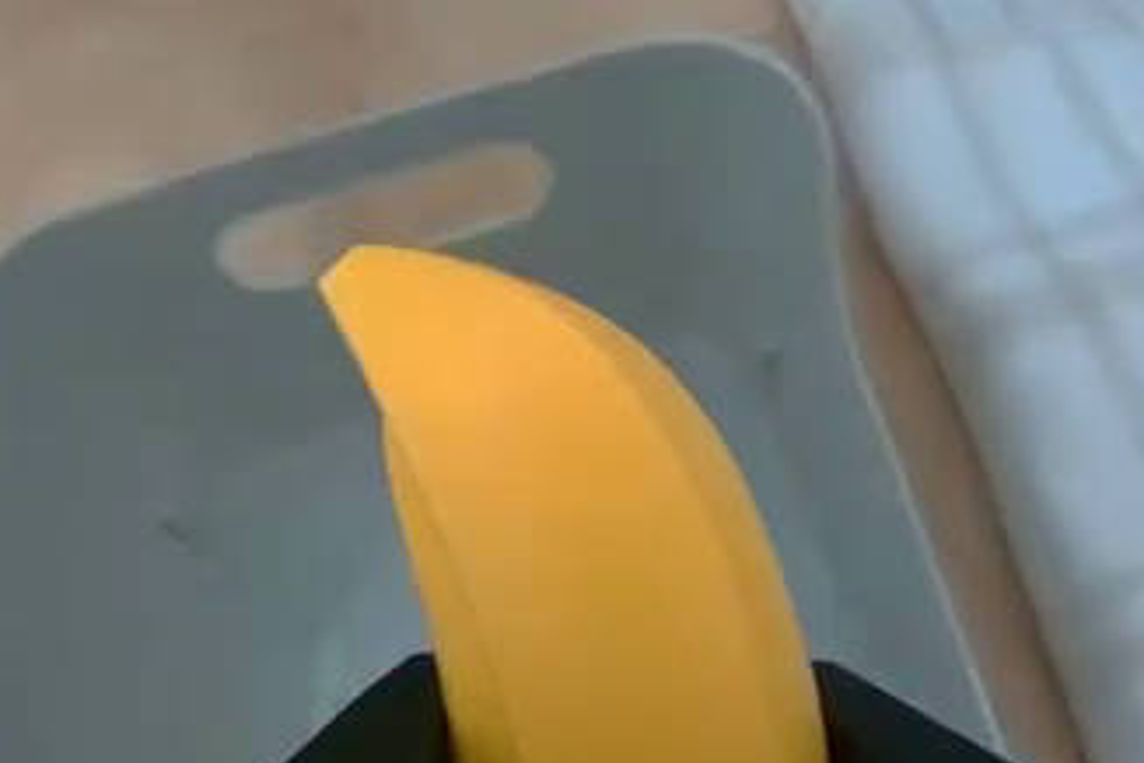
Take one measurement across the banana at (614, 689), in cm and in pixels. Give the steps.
True span ≈ 2.9 cm
Edges: (451, 709), (808, 666)
Span in the image = sqrt((808 - 451)^2 + (709 - 666)^2) = 360 px
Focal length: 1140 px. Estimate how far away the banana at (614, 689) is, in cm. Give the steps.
Distance = focal length * true span / span in the image = 1140 * 2.9 / 360 = 9.2 cm
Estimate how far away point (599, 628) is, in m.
0.089
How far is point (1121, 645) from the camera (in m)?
0.189
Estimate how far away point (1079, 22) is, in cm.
23.8
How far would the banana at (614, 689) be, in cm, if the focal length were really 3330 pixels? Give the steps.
Distance = focal length * true span / span in the image = 3330 * 2.9 / 360 = 26.8 cm
